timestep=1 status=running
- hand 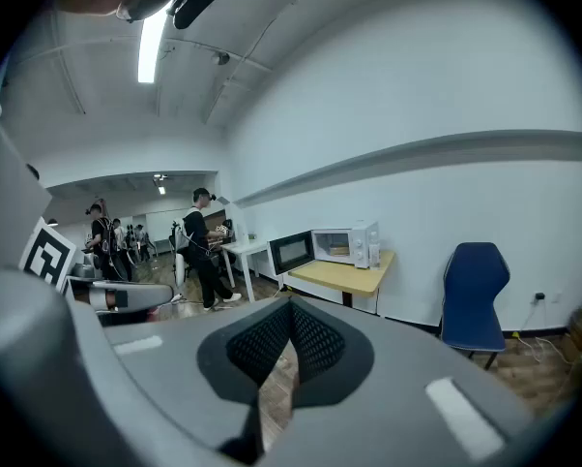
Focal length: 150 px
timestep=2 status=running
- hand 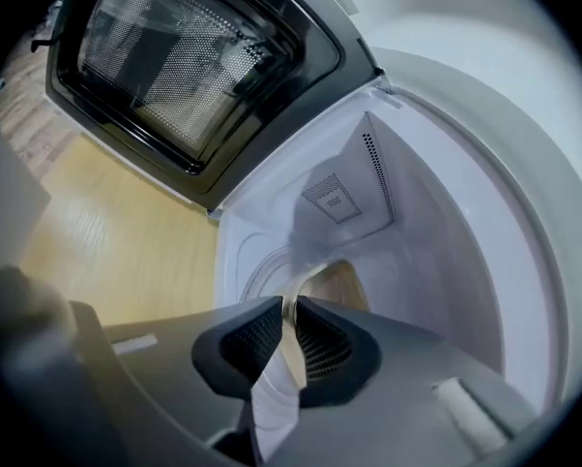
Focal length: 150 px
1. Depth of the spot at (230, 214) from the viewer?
0.18 metres.
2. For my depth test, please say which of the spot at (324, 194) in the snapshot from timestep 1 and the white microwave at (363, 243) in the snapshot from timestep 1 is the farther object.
Looks like the spot at (324, 194) in the snapshot from timestep 1.
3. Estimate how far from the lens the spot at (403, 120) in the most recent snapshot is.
Approximately 0.06 metres.
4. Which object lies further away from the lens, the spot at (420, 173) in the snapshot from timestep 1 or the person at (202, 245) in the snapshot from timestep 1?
the person at (202, 245) in the snapshot from timestep 1
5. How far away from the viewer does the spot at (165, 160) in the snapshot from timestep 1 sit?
About 1.95 metres.
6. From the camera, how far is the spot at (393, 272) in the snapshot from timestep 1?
About 1.06 metres from the camera.
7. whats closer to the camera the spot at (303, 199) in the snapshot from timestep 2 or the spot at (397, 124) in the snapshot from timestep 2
It's the spot at (397, 124) in the snapshot from timestep 2.
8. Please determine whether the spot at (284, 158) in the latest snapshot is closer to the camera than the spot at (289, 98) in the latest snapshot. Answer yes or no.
no
